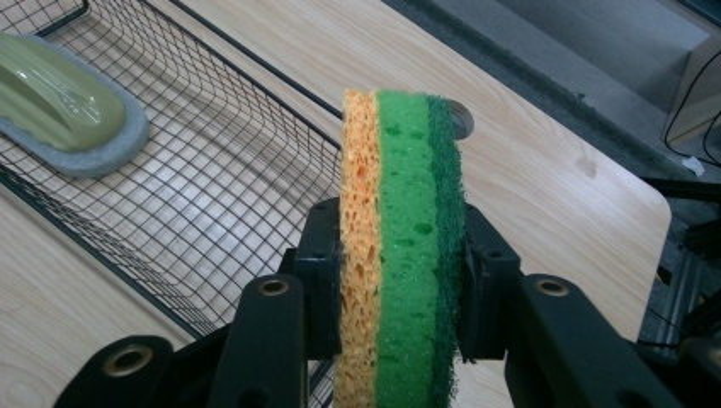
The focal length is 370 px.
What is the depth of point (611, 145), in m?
1.183
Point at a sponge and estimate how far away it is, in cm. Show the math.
Location: (402, 191)
Opposite edges: (344, 247), (459, 251)
Size in the image = sqrt((459 - 344)**2 + (251 - 247)**2) = 115 px
True size ~ 2.5 cm
Distance from the camera = focal length * true size / size in the image = 370 * 2.5 / 115 = 8.0 cm
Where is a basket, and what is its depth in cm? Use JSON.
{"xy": [189, 220], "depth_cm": 28.9}
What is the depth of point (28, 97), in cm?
26.0
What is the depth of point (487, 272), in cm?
7.3
